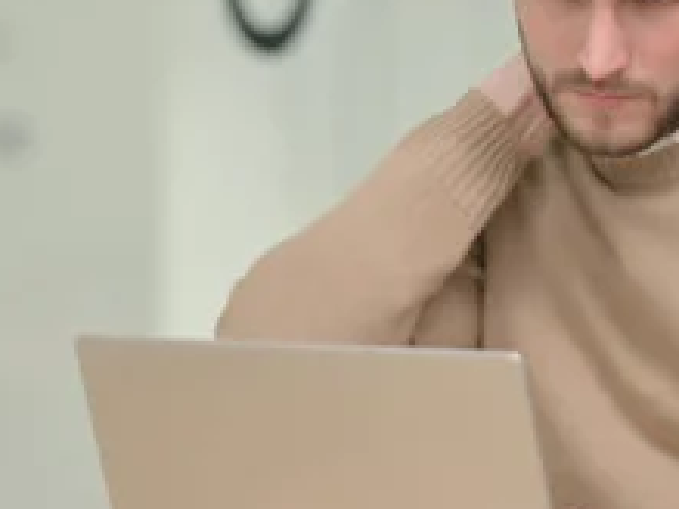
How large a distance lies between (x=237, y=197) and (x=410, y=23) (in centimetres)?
60

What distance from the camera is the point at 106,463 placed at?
3.44 metres

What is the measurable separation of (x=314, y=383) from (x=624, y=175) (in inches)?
34.7

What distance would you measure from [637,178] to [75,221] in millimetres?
2012

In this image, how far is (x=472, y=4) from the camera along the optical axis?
708cm

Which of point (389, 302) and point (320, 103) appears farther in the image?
point (320, 103)

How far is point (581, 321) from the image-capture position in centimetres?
411

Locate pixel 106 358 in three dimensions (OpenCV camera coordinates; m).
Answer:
(-0.15, 0.07, 3.39)

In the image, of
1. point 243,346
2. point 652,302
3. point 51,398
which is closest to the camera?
point 243,346

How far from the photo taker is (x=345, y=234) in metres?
4.16

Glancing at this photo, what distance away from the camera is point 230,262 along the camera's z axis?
6352 millimetres

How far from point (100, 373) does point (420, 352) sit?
0.32 meters

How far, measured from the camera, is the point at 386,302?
162 inches

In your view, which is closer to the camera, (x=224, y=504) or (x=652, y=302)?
(x=224, y=504)

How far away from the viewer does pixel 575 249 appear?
13.6 feet

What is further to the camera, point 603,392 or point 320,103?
point 320,103

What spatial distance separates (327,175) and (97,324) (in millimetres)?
628

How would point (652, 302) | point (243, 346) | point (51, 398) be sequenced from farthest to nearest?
point (51, 398), point (652, 302), point (243, 346)

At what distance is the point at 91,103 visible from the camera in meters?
6.03

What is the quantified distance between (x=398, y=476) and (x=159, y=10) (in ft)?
9.70

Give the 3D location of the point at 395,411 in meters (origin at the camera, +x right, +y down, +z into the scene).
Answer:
(0.03, 0.10, 3.21)

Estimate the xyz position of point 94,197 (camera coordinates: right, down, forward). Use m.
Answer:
(-0.28, -0.07, 6.04)

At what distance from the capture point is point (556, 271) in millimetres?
4142
